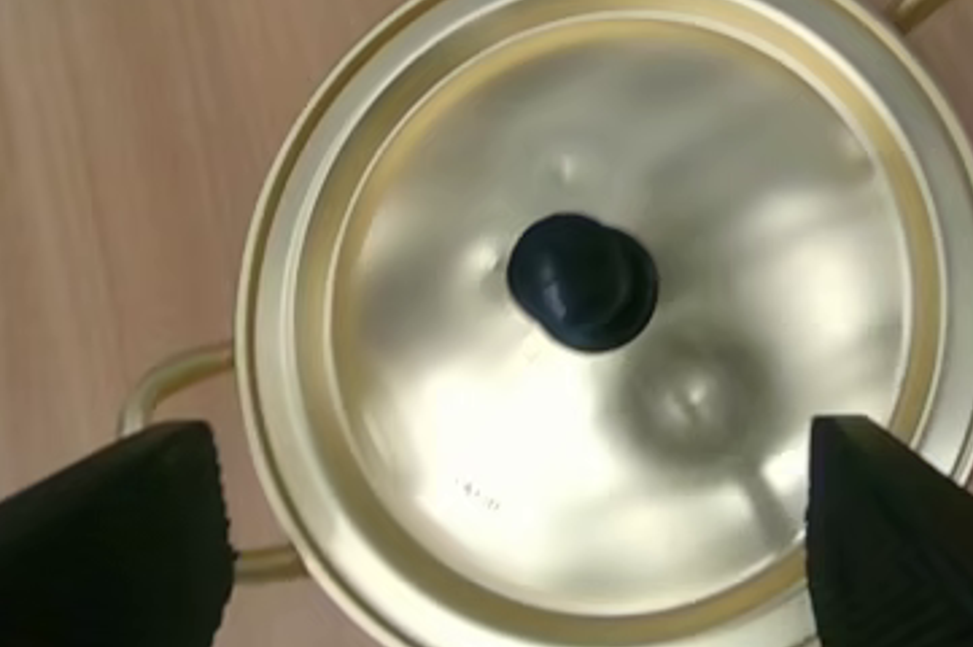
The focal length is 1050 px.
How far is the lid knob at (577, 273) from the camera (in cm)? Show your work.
Physical span ≈ 3.0 cm
Edge pixels: (529, 230), (640, 329)
Span in the image = √((640 − 529)² + (329 − 230)²) = 149 px
Distance = focal length × physical span ÷ span in the image = 1050 × 3.0 ÷ 149 = 21.1 cm
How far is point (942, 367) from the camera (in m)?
0.215
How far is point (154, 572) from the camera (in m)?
0.102
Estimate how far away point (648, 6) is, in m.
0.251
